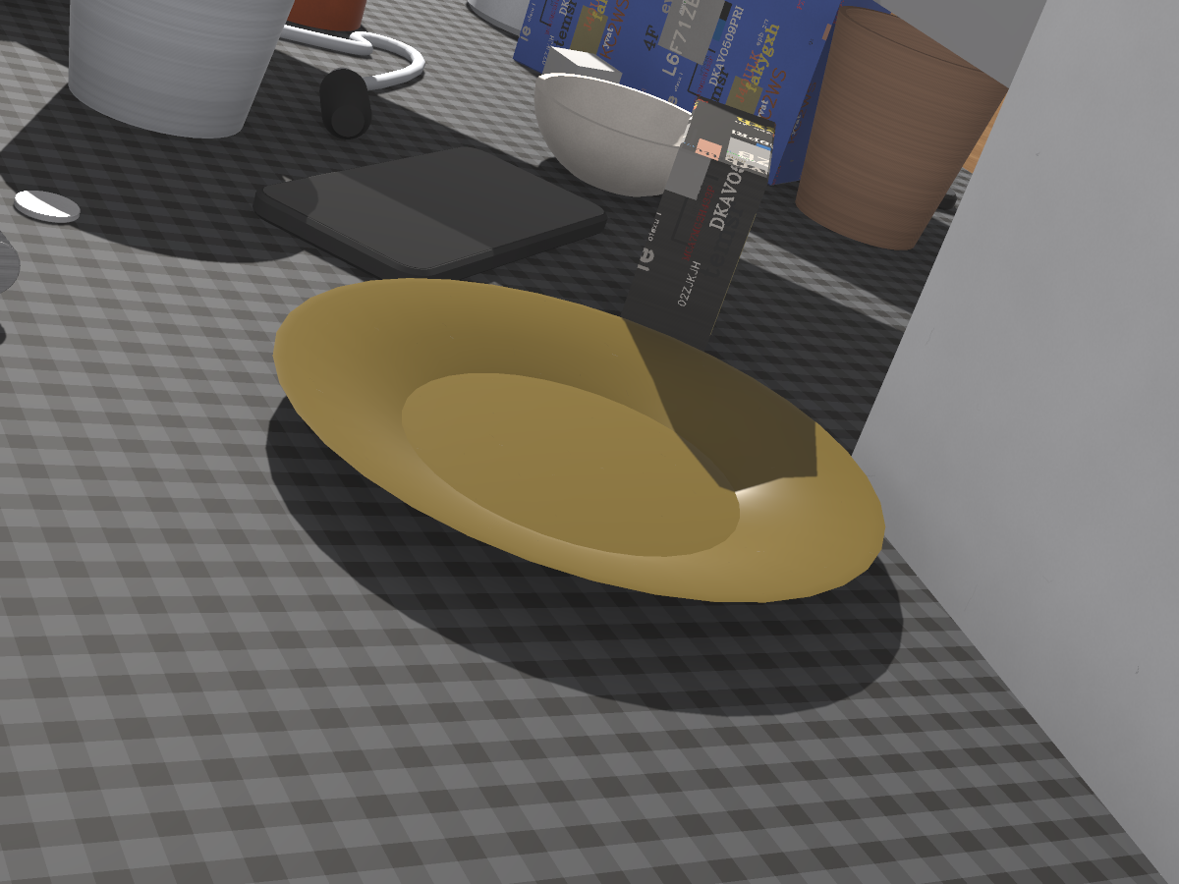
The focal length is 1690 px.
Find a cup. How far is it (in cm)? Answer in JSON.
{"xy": [890, 129], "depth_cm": 72.4}
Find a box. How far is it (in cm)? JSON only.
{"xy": [701, 222], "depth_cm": 51.1}
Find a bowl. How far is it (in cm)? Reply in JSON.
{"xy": [606, 146], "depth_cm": 66.9}
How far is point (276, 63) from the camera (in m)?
0.713
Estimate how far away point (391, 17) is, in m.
0.850
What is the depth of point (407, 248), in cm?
54.3
